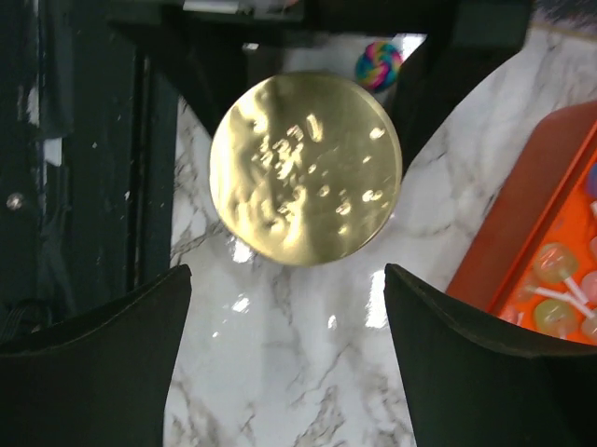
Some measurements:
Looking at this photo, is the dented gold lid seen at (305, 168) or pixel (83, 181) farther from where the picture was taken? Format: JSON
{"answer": "pixel (83, 181)"}

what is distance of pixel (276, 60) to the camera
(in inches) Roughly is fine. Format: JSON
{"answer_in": 8}

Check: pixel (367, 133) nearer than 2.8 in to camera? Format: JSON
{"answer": false}

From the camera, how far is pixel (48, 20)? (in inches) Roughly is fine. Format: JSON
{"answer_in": 9}

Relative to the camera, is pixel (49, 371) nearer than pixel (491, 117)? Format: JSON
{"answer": true}

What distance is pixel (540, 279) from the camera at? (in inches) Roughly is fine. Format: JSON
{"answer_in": 8}

